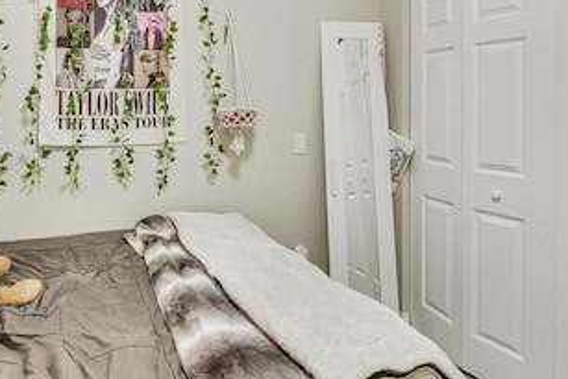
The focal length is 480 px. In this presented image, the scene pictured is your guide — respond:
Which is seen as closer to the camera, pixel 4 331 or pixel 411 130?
pixel 4 331

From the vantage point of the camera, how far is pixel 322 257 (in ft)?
9.71

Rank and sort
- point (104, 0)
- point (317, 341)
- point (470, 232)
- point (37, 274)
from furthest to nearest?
point (470, 232) > point (104, 0) > point (37, 274) > point (317, 341)

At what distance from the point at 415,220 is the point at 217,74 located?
1.33m

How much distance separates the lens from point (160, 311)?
4.80ft

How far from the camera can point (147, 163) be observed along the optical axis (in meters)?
2.39

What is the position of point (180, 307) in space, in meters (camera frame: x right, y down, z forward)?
(-0.30, 0.33, 1.38)

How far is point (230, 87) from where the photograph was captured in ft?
8.40

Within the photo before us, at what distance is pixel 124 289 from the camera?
163cm

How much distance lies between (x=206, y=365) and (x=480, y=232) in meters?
1.76

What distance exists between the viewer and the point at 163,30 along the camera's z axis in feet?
7.63

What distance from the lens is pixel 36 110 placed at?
207 cm

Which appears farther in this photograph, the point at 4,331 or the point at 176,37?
the point at 176,37

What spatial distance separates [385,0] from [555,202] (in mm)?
1411

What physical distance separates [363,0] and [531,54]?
102 centimetres

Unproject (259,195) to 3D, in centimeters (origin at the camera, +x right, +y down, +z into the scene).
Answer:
(-16, 2, 272)

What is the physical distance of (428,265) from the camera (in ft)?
9.21

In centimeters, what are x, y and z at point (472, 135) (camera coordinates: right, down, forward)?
(83, -26, 248)

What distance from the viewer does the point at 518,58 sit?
7.42ft

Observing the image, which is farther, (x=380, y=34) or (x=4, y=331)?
(x=380, y=34)

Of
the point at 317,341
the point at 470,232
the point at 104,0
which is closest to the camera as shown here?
the point at 317,341

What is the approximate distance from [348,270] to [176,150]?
3.84ft

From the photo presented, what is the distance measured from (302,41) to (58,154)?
4.80 feet
